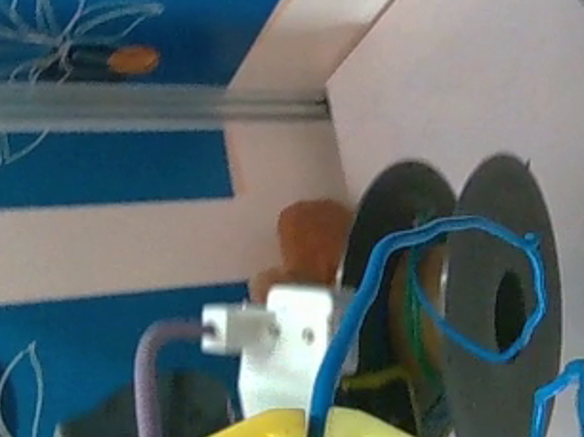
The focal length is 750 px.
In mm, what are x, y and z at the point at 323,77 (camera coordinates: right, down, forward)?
(43, -190, 1001)

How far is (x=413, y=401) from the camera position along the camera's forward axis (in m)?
0.404

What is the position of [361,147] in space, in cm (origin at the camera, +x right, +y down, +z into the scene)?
(8.6, -8.7, 92.0)

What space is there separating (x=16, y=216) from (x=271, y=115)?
0.355 m

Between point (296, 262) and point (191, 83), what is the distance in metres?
0.278

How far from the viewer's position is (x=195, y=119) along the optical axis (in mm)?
980

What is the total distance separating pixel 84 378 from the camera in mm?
837

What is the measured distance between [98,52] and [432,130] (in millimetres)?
383

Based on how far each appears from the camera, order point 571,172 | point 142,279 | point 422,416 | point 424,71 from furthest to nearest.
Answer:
point 142,279 → point 424,71 → point 571,172 → point 422,416

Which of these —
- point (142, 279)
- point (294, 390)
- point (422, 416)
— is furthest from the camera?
point (142, 279)

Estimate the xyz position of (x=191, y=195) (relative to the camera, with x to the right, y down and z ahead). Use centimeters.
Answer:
(-12.6, -3.0, 95.1)

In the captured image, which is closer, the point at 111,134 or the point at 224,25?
the point at 224,25

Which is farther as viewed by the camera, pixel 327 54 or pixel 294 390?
pixel 327 54

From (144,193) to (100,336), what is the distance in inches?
7.19

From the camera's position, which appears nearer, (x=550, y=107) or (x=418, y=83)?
(x=550, y=107)

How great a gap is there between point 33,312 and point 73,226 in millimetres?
109

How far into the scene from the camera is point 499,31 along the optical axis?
669mm

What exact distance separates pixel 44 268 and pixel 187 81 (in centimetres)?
28.7

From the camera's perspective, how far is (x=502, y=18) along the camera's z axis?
2.173 feet

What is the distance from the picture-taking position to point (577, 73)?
1.916 feet

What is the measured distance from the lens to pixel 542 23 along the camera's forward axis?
0.616 metres

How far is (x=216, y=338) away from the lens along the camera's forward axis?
1.219 ft

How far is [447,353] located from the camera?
0.385 m
